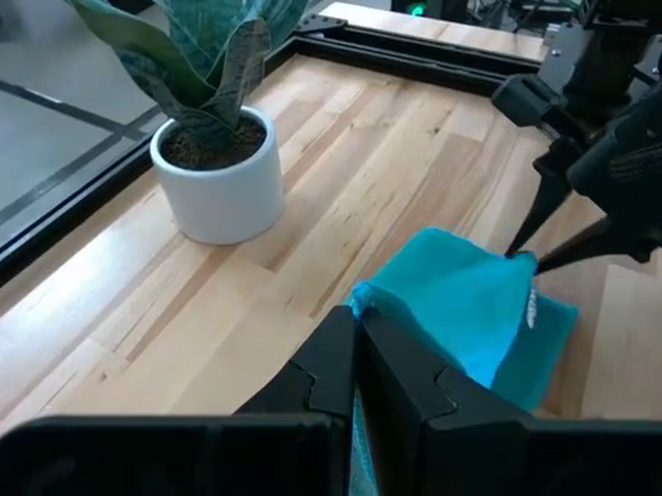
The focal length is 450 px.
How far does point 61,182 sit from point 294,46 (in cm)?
150.1

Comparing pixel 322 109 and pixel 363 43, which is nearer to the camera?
pixel 322 109

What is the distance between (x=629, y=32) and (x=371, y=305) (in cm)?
47.4

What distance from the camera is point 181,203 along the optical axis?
1.140ft

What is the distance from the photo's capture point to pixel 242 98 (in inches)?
12.63

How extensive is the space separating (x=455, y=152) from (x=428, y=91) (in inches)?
4.82

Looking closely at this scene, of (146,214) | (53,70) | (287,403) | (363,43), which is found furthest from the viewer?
(53,70)

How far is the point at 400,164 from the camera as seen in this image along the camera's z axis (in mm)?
442

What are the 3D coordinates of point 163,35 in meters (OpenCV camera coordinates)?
(-0.094, -0.120, 0.249)

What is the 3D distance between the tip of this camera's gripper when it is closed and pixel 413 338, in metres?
0.026

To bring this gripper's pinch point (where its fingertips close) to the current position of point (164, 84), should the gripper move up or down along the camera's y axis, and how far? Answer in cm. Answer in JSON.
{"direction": "up", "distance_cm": 12.3}

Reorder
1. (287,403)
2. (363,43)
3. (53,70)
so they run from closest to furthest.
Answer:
1. (287,403)
2. (363,43)
3. (53,70)

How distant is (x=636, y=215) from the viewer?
0.263 m

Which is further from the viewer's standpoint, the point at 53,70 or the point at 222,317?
the point at 53,70

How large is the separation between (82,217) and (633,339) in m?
0.446

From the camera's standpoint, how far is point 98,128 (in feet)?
6.476

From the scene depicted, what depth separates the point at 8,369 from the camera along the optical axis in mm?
297

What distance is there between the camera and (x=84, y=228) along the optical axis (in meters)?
0.387

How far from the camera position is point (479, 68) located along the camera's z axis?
547 millimetres

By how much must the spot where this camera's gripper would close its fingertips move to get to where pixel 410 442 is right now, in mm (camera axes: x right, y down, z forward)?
(4, 8, -45)

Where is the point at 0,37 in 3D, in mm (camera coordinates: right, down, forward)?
(-1992, -1268, 2630)

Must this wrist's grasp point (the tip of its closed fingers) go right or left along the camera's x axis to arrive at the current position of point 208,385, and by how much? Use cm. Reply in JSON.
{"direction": "left", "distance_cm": 8.8}

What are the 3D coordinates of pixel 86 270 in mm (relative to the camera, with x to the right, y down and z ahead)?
(-198, 18, 355)

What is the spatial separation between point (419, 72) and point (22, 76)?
257.9 centimetres

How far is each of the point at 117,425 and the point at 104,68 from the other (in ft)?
9.197

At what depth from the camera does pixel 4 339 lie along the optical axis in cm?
31.3

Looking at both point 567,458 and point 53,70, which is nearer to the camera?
point 567,458
